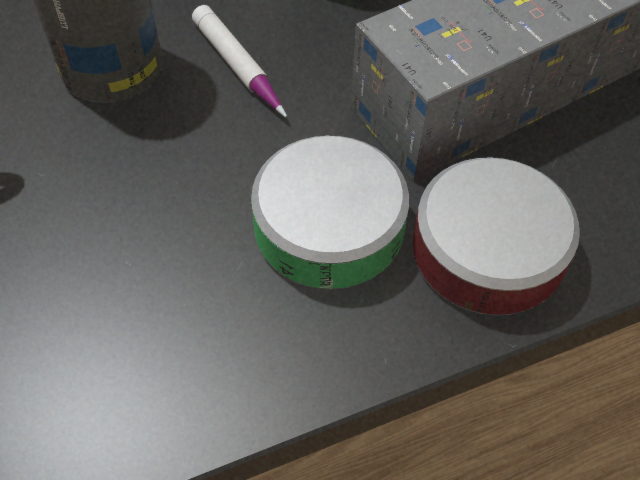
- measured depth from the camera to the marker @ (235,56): 513 mm
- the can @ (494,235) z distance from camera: 414 mm
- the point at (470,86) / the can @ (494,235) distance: 82 mm
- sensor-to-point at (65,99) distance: 510 mm
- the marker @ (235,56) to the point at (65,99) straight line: 111 mm
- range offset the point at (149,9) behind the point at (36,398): 80 mm
